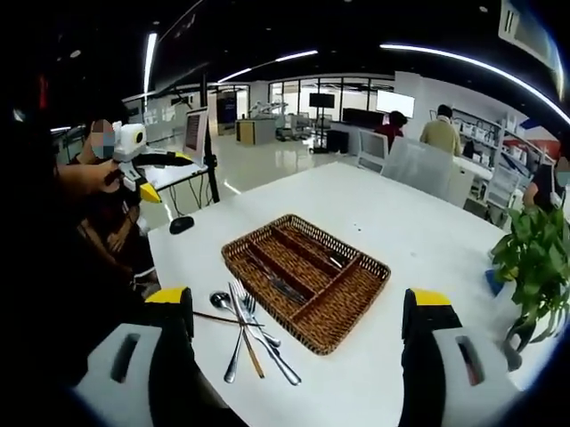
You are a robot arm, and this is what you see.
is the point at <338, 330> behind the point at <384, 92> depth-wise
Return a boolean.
False
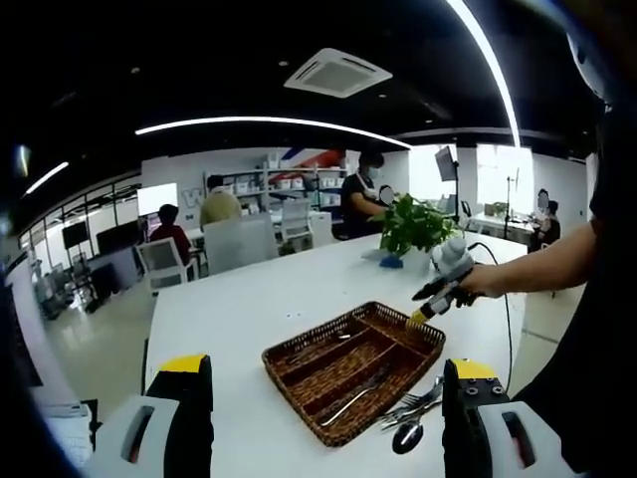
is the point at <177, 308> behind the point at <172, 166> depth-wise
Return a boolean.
False
